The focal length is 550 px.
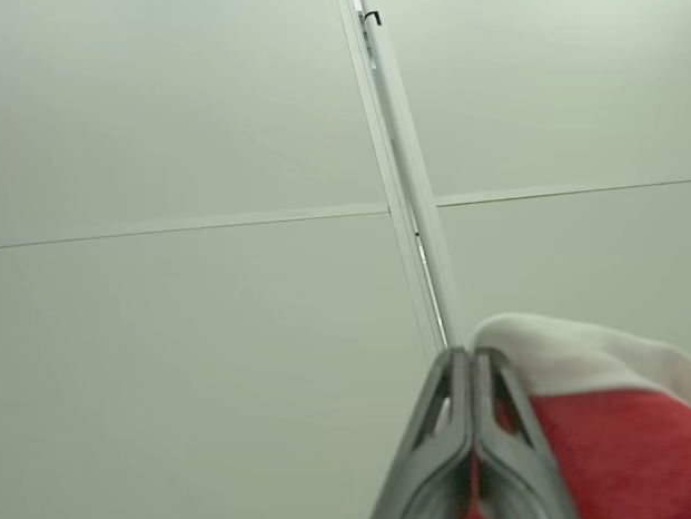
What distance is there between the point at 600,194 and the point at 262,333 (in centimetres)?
42.9

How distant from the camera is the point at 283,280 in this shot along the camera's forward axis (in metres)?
0.59

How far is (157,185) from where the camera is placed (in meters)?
0.64

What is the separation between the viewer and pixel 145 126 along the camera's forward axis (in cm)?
66.5

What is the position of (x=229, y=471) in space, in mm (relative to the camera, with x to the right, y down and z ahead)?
(-103, 192, 512)

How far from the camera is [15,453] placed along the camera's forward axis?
52.3 cm

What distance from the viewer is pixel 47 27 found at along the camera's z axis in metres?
0.72

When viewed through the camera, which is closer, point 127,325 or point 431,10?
point 127,325

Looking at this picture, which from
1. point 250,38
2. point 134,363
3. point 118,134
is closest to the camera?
point 134,363

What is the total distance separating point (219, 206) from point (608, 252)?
436 mm

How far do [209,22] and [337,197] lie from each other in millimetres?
272

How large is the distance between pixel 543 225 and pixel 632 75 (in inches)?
11.62

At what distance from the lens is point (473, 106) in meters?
0.69

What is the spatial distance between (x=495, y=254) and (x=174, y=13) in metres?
0.47

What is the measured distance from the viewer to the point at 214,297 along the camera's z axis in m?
0.58

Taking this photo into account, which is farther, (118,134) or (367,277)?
(118,134)

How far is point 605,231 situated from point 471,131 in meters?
0.20

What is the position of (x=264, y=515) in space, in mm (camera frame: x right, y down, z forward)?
(-72, 228, 495)

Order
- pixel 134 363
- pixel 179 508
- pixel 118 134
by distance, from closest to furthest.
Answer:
pixel 179 508, pixel 134 363, pixel 118 134

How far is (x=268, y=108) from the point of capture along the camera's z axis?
681mm

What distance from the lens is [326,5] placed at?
75.4 centimetres

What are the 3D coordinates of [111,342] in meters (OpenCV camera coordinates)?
(-0.211, 0.080, 0.565)

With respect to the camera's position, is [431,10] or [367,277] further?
[431,10]
